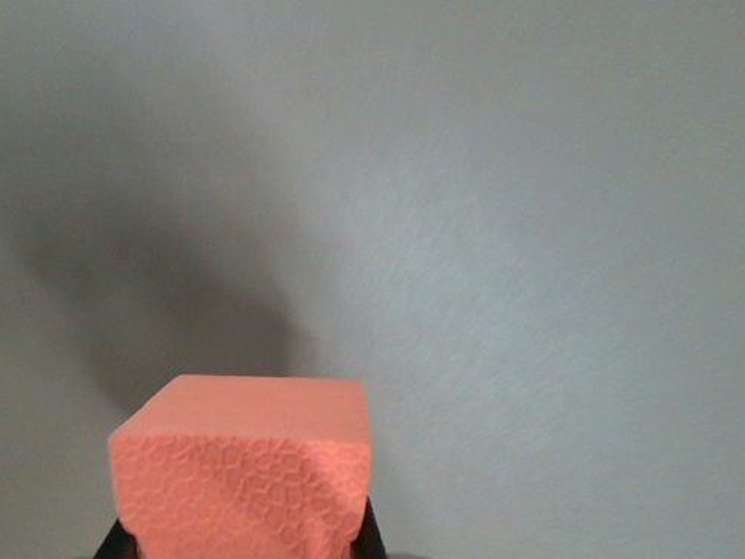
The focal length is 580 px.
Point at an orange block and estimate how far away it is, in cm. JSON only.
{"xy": [242, 472], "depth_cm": 12.5}
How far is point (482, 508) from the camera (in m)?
0.254
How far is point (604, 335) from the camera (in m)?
0.242
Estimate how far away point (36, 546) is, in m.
0.265
